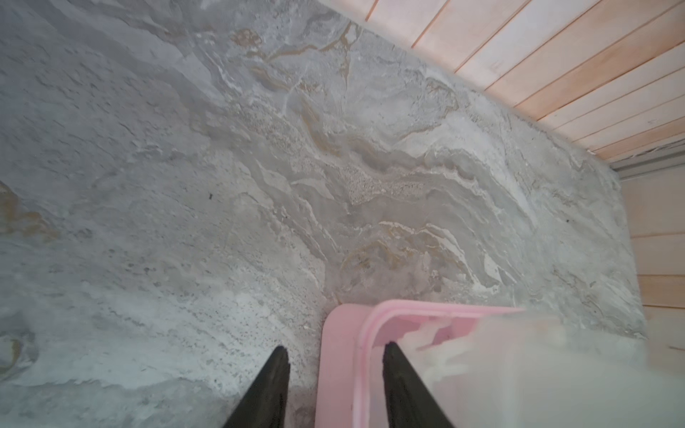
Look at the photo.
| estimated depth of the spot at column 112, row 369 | 131 millimetres |
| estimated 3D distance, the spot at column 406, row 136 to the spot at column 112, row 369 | 280 millimetres |
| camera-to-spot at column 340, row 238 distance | 201 millimetres |
